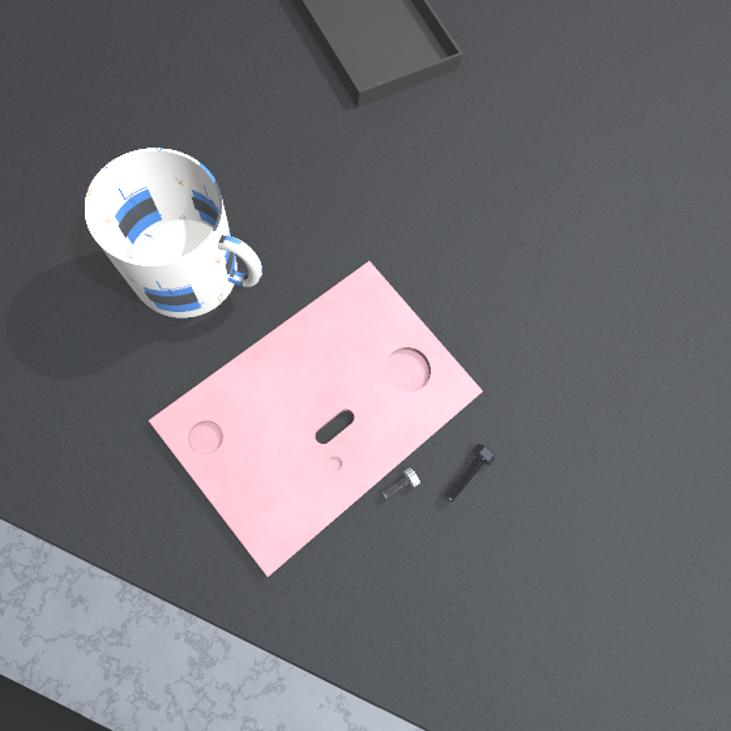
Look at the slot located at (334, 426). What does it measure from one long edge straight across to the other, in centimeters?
1.3
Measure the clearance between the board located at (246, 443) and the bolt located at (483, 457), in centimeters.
2.8
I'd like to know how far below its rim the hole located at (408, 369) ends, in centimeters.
0.7
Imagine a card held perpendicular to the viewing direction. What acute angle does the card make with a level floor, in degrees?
17
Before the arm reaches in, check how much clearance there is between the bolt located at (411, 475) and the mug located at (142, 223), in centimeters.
18.1
